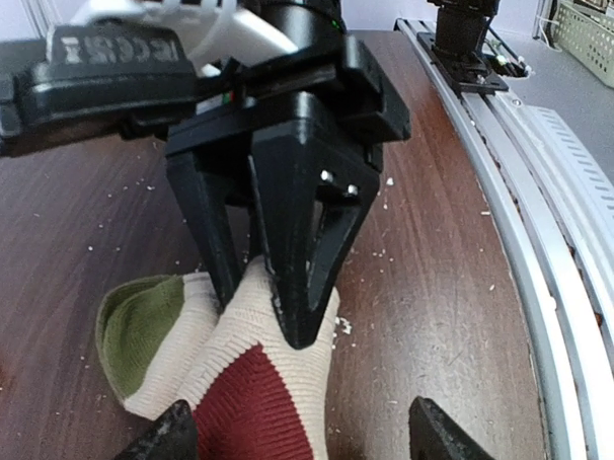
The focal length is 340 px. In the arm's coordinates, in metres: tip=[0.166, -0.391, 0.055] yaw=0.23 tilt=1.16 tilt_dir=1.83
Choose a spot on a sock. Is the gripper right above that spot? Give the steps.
Sock: pixel (155, 320)
Going straight down, the gripper lands at: (303, 420)
Offset right in the image ≈ -0.079 m
Offset up in the image ≈ 0.054 m
Image right, in the arm's axes = (cos(yaw), sin(yaw)) = (cos(0.23), sin(0.23)) = (0.974, 0.228)
Image up, in the arm's axes = (-sin(yaw), cos(yaw)) = (-0.228, 0.974)
Move = offset right × image right + offset up × image up = -0.079 × (0.974, 0.228) + 0.054 × (-0.228, 0.974) = (-0.089, 0.035) m
New position = tip + move = (0.166, -0.391) + (-0.089, 0.035) = (0.077, -0.356) m
Length of the move = √((-0.089)² + 0.035²) = 0.096 m
Lined up (within 0.02 m)? 0.096 ≥ 0.02, so no
